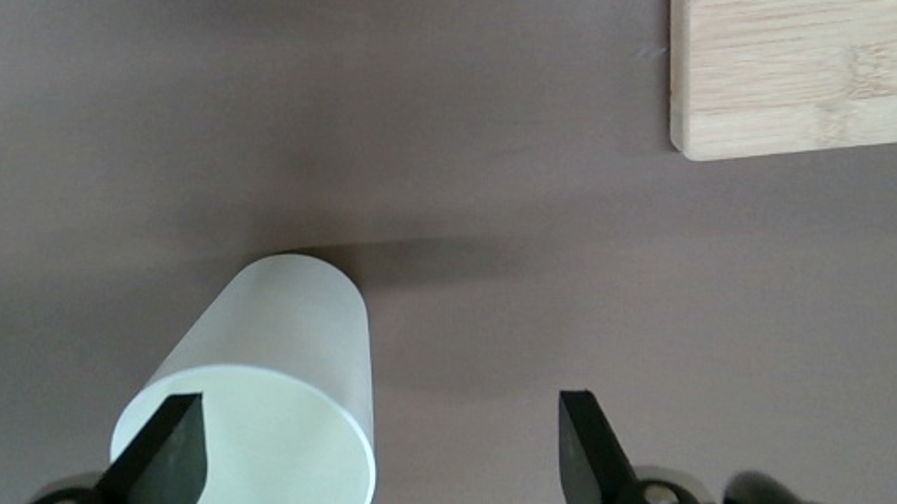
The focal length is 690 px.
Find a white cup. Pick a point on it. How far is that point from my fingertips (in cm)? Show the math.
Where the fingertips would meet: pixel (379, 409), depth ≈ 16.4 cm
White cup: pixel (273, 359), depth ≈ 18.9 cm
Ahead = object depth − fingertip depth = 18.9 − 16.4 = 2.5 cm
Right of the fingertips ≈ -3.1 cm
Down from the fingertips ≈ -0.4 cm
Total distance = √(ahead² + right² + down²) = √(2.5² + (-3.1)² + (-0.4)²) = 4.0 cm
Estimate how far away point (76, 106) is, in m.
0.24
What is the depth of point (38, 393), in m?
0.28
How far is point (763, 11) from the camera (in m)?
0.21
